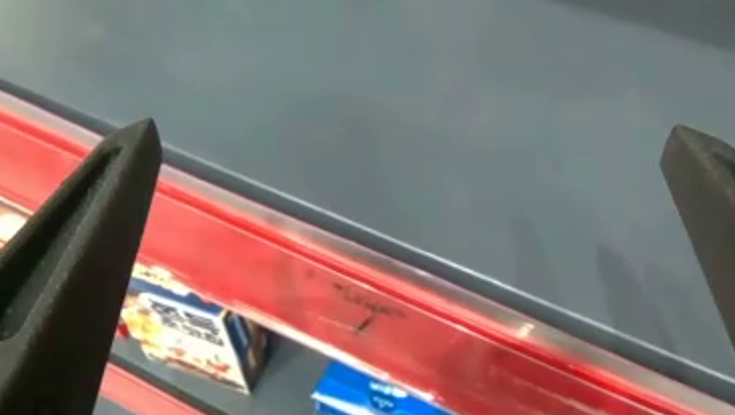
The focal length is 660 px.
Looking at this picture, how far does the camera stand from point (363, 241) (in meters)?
0.206

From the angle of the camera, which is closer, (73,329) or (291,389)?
(73,329)

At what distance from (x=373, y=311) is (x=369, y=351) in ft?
0.046

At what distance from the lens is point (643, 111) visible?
23.1 centimetres

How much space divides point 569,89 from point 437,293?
9.8 cm

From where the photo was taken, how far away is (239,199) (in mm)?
210

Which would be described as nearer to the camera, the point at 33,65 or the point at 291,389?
the point at 33,65

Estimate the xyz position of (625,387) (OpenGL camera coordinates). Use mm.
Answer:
(70, -48, -178)

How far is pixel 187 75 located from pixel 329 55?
0.181ft

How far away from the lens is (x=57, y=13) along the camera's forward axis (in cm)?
27.0

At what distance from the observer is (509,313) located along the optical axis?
18.7cm

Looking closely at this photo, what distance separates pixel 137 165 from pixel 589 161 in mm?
159

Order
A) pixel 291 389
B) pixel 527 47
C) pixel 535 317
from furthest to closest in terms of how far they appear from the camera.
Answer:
pixel 291 389 > pixel 527 47 > pixel 535 317

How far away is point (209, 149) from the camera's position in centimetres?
22.7

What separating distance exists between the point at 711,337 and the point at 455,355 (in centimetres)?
7.2

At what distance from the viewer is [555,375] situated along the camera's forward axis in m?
0.188

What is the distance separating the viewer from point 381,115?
234 mm

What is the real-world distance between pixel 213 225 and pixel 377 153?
6.1 cm

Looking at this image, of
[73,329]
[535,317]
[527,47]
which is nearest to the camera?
[73,329]

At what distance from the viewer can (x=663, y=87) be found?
0.777 ft

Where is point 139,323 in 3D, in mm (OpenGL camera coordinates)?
(-183, -93, -531)

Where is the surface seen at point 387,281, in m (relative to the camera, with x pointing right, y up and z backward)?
(0.006, -0.022, -0.199)

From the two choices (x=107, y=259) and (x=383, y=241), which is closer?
(x=107, y=259)
